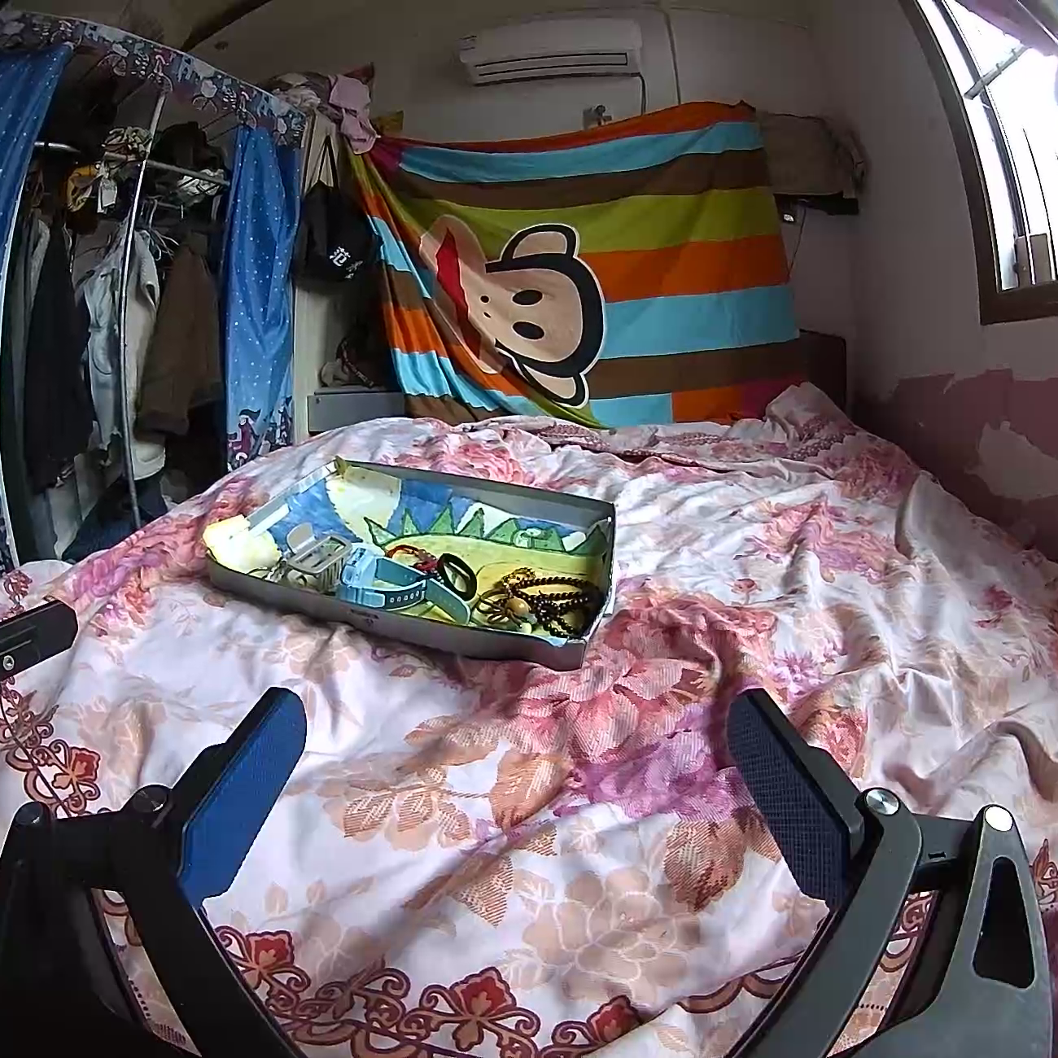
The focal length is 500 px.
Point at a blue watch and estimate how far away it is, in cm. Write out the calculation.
Pixel: (365, 567)
Edge pixels: (340, 570), (462, 598)
Size in the image = √((462 - 340)² + (598 - 570)²) = 125 px
True size ≈ 9.8 cm
Depth = focal length × true size / size in the image = 500 × 9.8 / 125 = 39.2 cm
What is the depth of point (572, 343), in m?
1.64
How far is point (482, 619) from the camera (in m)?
0.40
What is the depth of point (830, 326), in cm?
149.8
